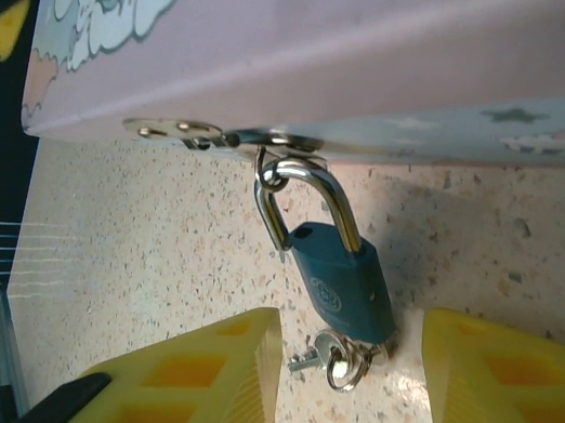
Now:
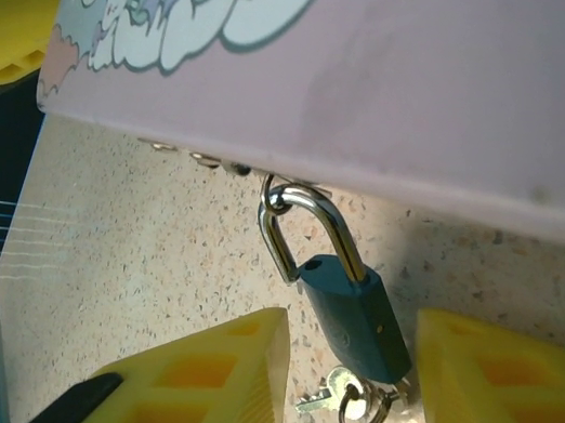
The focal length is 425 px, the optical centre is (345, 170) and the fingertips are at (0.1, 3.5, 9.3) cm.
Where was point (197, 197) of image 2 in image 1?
[186, 189]
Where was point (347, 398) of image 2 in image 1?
[333, 360]
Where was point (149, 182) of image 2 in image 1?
[142, 182]
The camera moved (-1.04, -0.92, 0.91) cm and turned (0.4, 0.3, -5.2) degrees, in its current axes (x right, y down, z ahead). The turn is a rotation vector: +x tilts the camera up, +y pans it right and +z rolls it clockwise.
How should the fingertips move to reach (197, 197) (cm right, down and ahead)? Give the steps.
In image 1: (186, 189)
Lens distortion: small
With the camera's turn undone = (186, 189) rotated by (-0.4, -0.3, 5.2) degrees = (182, 177)
Disparity in y = 177 - 197 = -20 px
Pixels from centre = 177 - 170 = 7 px
Depth = (focal length × move down - pixels from centre × move ahead) / disparity = (425 × (-0.92) - 7 × 0.91) / (-20) = (-391 - 6.37) / (-20) = -397.37 / (-20) = 19.9 cm
Right of the camera = (x - centre x) × depth / focal length = (197 - 345) × 19.9 / 425 = -6.9 cm
Down from the camera = (y - centre y) × depth / focal length = (197 - 170) × 19.9 / 425 = 1.3 cm
Offset = (right, down, depth) - fingertips = (-6.9, 1.3, 19.9) - (0.1, 3.5, 9.3) = (-7.0, -2.2, 10.6) cm
Is that point where the fingertips would close? no
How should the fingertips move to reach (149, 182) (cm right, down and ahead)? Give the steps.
In image 1: (142, 182)
Lens distortion: small
With the camera's turn undone = (142, 182) rotated by (-0.4, -0.3, 5.2) degrees = (139, 166)
Disparity in y = 166 - 182 = -16 px
Pixels from centre = 166 - 170 = -4 px
Depth = (focal length × move down - pixels from centre × move ahead) / disparity = (425 × (-0.92) - (-4) × 0.91) / (-16) = (-391 - (-3.64)) / (-16) = -387.36 / (-16) = 24.2 cm
Right of the camera = (x - centre x) × depth / focal length = (149 - 345) × 24.2 / 425 = -11.2 cm
Down from the camera = (y - centre y) × depth / focal length = (182 - 170) × 24.2 / 425 = 0.7 cm
Offset = (right, down, depth) - fingertips = (-11.2, 0.7, 24.2) - (0.1, 3.5, 9.3) = (-11.3, -2.8, 14.9) cm
Is that point where the fingertips would close? no
